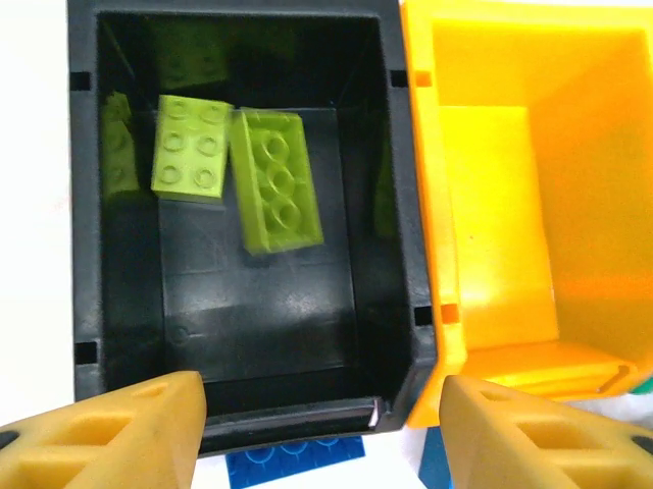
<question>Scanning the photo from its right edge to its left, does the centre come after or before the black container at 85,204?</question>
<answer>before</answer>
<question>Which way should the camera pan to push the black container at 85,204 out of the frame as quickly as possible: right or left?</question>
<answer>right</answer>
